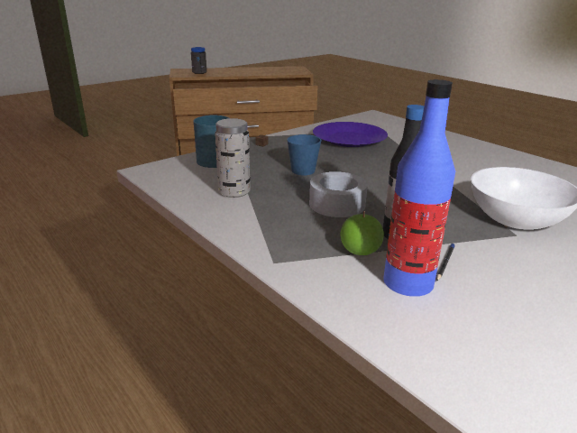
The plate seen at x=350, y=133 — depth? Tell me briefly.
Close to 54.0in.
distance camera the bowl seen at x=523, y=193
Tell me briefly.
The depth is 38.3in.
How far away from the viewer does the jar seen at x=233, y=157 sit? Tell me briefly.
Roughly 37.3in.
Estimate the real-world distance between point x=343, y=206 and the jar seen at x=233, y=157. Tell me briefly.
Around 9.4in, point to point.
